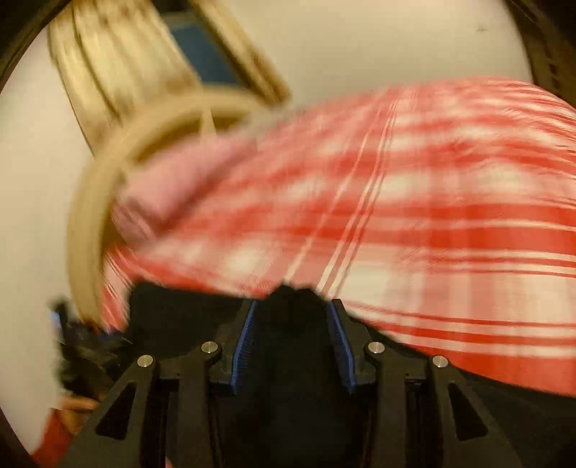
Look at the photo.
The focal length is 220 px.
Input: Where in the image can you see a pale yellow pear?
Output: not in the image
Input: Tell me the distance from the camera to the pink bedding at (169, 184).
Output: 476 mm
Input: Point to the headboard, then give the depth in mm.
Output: (108, 172), 635 mm
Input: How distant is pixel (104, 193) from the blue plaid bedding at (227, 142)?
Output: not in frame
